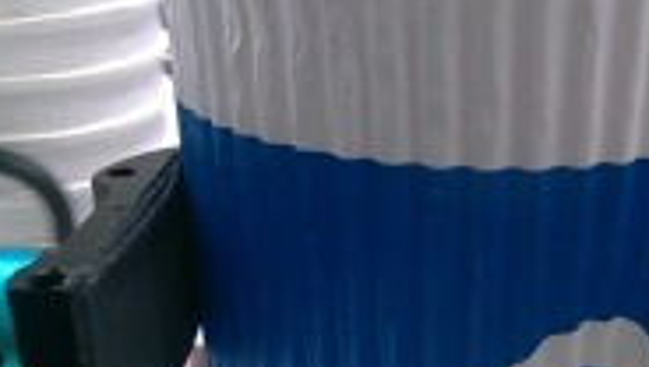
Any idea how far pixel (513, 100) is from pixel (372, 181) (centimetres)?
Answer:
1.4cm
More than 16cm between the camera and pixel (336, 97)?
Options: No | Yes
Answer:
No
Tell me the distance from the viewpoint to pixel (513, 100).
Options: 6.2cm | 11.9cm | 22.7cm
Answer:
6.2cm
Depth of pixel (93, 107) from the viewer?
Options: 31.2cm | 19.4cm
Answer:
19.4cm
